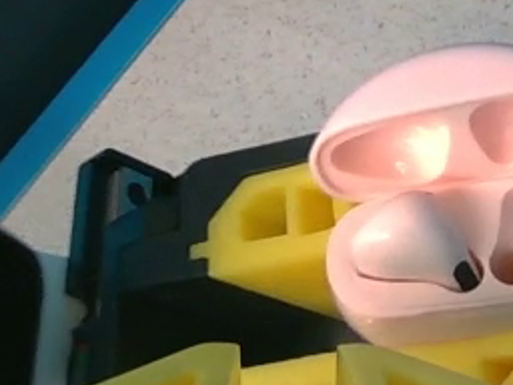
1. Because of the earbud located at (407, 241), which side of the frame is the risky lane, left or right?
Right
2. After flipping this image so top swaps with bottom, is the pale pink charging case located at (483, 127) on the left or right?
Right
